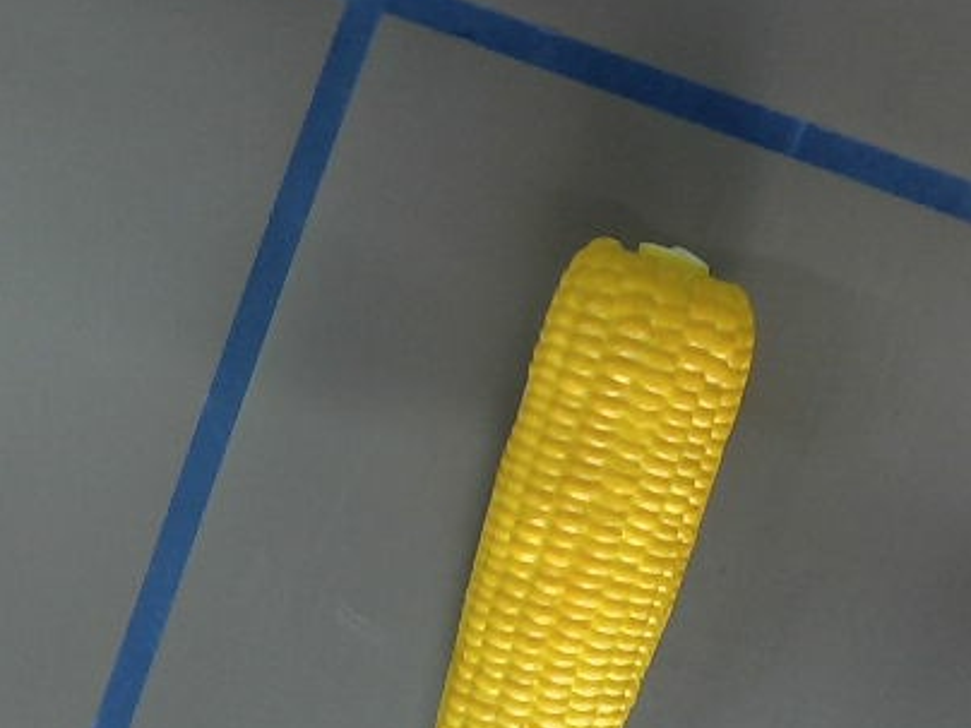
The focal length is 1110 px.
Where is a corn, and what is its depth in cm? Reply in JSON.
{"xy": [635, 385], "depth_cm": 24.0}
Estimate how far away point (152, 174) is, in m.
0.295
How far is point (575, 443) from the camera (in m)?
0.246
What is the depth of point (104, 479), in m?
0.301
